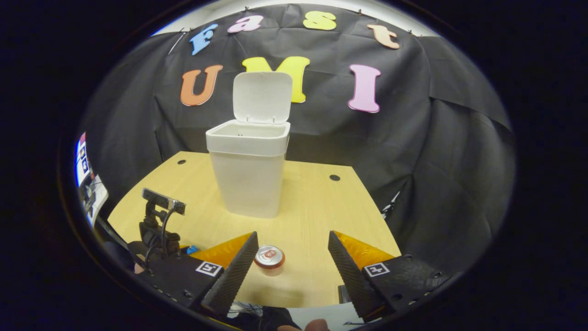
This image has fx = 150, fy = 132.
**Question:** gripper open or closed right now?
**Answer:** The gripper is open, with a clear gap between its two fingers.

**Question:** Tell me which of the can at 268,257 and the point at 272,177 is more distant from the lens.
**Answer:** point at 272,177

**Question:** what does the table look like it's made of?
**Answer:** The tabletop looks like light-colored wood or a wood-effect laminate.

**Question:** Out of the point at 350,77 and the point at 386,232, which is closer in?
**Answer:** point at 386,232

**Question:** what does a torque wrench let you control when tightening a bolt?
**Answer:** How much torque is applied

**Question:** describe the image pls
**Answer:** A fisheye view of a light wood table with a white open-lidded bin and a small metal-topped can between two gripper fingers, in front of a black curtain with colorful letters reading "Fast UMI".

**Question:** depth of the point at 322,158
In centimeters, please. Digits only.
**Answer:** 79.3

